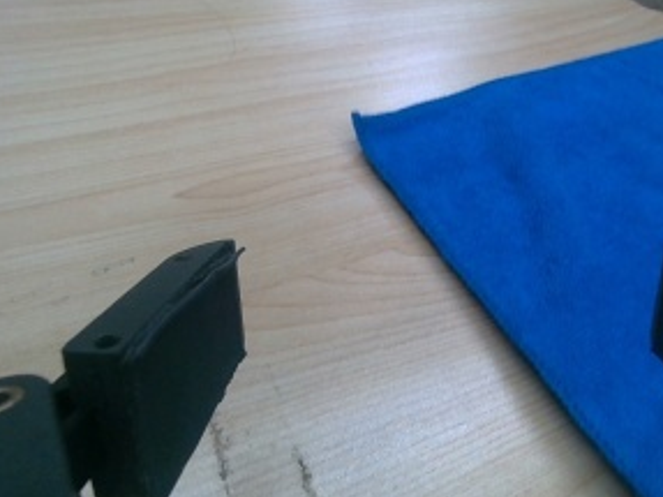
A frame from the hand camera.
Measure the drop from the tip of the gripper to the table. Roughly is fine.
The tips are 3 inches up.
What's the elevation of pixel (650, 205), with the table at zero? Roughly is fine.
Its height is 0 inches.
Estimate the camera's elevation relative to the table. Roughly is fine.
The camera is at 6 inches.
